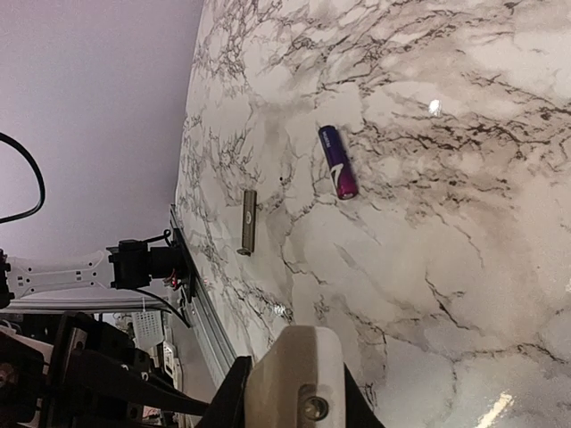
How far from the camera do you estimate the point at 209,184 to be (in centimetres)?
41.4

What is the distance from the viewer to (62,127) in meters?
0.56

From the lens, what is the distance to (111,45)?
0.55 m

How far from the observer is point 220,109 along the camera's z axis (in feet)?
1.24

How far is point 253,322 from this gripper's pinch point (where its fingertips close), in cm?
19.0

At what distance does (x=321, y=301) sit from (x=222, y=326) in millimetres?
227

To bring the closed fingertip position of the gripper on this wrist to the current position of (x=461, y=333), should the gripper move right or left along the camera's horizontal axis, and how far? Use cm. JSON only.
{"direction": "right", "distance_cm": 6.9}

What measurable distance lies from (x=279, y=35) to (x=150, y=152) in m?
0.53

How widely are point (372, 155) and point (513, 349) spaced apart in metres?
0.11

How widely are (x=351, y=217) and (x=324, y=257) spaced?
0.04 metres

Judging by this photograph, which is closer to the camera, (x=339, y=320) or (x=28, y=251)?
(x=339, y=320)

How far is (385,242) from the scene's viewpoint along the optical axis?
5.43 inches

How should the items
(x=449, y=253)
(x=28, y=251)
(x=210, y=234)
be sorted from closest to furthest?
(x=449, y=253)
(x=210, y=234)
(x=28, y=251)

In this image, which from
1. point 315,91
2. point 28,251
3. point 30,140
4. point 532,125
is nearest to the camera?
point 532,125

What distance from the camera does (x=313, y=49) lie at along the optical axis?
19.0 cm

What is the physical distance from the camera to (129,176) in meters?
0.67

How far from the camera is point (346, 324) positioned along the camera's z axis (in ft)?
0.53

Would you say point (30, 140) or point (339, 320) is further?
point (30, 140)

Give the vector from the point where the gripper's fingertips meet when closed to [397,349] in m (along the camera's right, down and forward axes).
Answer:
(0.053, 0.013, 0.033)

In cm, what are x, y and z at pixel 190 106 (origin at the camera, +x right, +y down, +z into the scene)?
(-17.3, -20.7, 56.5)

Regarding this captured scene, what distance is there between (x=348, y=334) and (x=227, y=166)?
0.24 metres

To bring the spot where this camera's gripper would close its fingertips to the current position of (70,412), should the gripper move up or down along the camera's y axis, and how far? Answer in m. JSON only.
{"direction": "down", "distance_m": 0.050}

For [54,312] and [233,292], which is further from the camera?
[54,312]

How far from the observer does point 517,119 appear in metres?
0.08

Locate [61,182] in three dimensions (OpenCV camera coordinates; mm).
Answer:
(-516, -70, 604)

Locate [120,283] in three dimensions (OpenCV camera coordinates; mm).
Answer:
(-279, 128, 488)

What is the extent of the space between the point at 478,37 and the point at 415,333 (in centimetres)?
12.5
